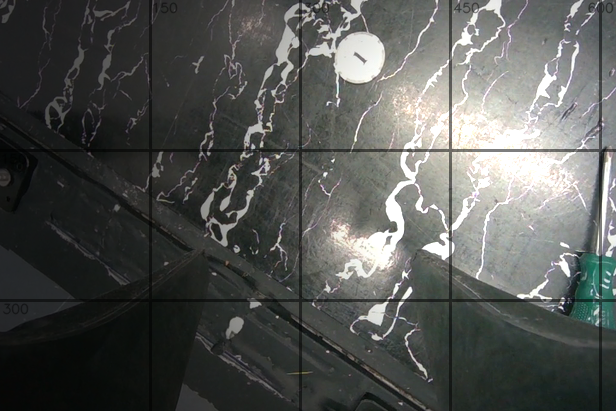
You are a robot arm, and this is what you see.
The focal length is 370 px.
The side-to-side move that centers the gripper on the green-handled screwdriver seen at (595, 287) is 0.193 metres to the right.
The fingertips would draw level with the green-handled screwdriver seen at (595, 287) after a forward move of 0.035 metres.
